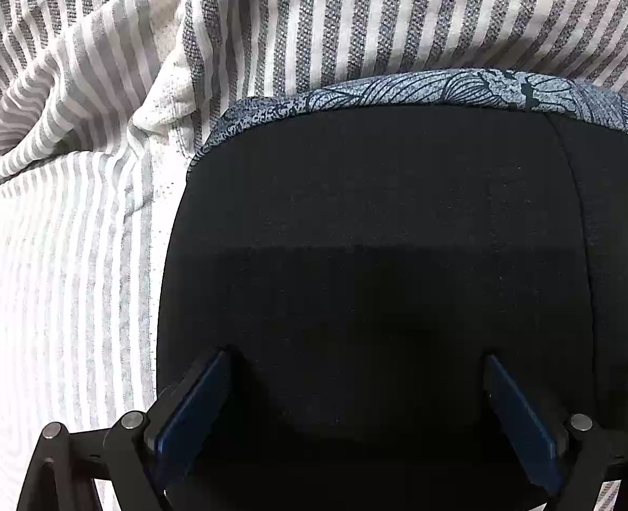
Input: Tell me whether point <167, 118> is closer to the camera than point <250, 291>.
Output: Nope
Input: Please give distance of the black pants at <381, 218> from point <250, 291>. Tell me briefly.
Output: About 54mm, straight-line.
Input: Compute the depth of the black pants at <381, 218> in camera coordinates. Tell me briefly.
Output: The camera is 114mm from the black pants at <381, 218>.
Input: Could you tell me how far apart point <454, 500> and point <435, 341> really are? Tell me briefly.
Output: Close to 63mm.
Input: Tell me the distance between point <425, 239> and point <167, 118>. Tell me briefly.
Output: About 180mm, straight-line.
